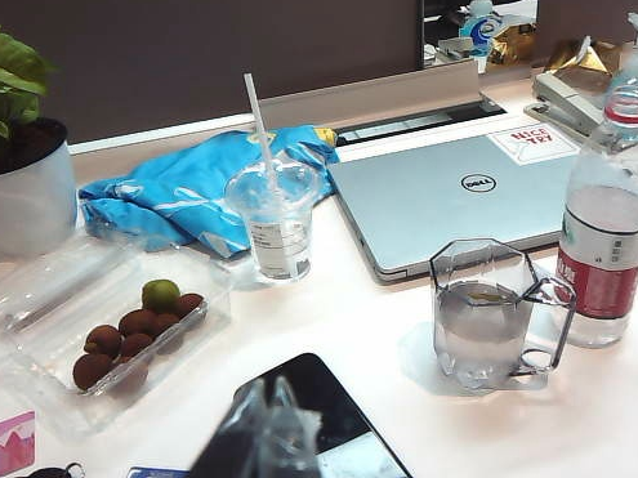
In order to align with the mug at (489, 290), should the arm translate left or right?

right

how much up/down does the arm need to go, in the gripper frame, to face the black phone straight on
Roughly is fine. Spell it out.

down: thirty-one centimetres

Which way is the bottle at (612, 197) from the gripper, left or right?

right

